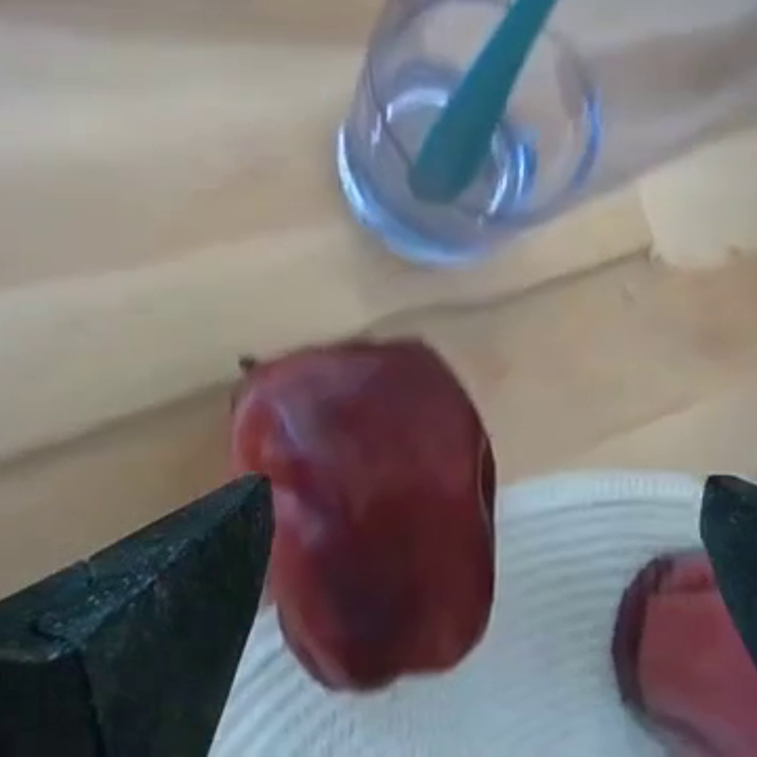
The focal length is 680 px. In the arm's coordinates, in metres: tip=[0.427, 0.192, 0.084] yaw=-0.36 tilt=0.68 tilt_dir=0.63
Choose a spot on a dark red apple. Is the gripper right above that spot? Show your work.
Dark red apple: at (364, 516)
Spot straight below the gripper: (405, 508)
Error right in the picture ≈ -0.009 m
Error up in the picture ≈ -0.002 m
Picture right, in the arm's axes = (cos(yaw), sin(yaw)) = (cos(-0.36), sin(-0.36)) = (0.936, -0.352)
Picture up, in the arm's axes = (-sin(yaw), cos(yaw)) = (0.352, 0.936)
Move = error right × picture right + error up × picture up = -0.009 × (0.936, -0.352) + (-0.002) × (0.352, 0.936) = (-0.009, 0.001) m
New position = tip + move = (0.427, 0.192) + (-0.009, 0.001) = (0.418, 0.193) m
Distance to move = √((-0.009)² + 0.001²) = 0.009 m
Lined up (within 0.02 m)? 0.009 < 0.02, so yes
